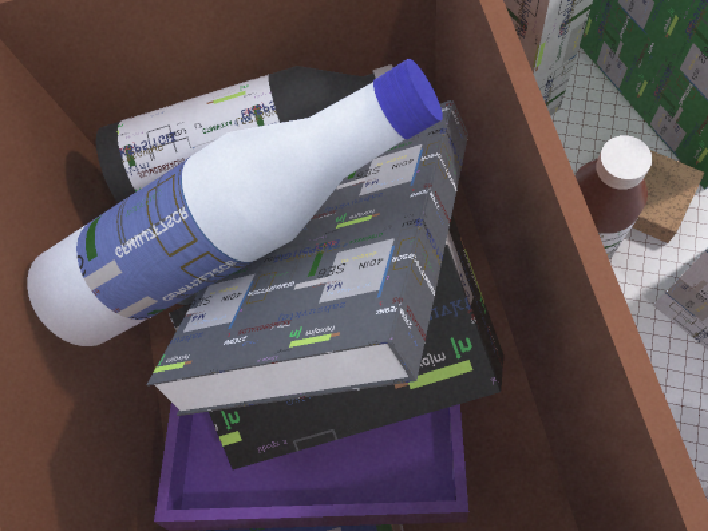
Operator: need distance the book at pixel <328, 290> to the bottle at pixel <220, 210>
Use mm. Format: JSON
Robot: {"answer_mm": 62}
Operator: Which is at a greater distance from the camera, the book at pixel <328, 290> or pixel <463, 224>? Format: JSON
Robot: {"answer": "pixel <463, 224>"}
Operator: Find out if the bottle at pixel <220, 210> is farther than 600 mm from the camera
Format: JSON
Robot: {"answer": false}
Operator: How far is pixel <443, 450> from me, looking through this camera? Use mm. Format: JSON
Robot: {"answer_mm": 451}
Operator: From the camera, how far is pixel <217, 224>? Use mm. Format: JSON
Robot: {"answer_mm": 319}
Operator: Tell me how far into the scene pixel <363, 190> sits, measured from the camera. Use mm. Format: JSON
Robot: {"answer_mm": 361}
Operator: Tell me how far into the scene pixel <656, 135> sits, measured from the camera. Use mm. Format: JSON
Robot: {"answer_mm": 575}
